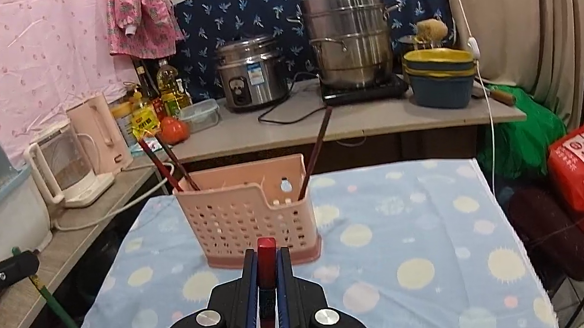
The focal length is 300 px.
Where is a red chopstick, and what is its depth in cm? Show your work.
Pixel: (319, 141)
Edges: (300, 200), (329, 106)
Apparent span = sqrt((329 - 300)^2 + (200 - 106)^2) = 98 px
Actual span ≈ 13.1 cm
Distance = focal length * actual span / apparent span = 300 * 13.1 / 98 = 40.1 cm
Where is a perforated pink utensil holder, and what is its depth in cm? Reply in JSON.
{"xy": [245, 203], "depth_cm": 39.8}
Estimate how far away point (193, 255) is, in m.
0.521
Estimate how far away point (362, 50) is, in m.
0.812
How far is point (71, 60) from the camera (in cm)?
91.8
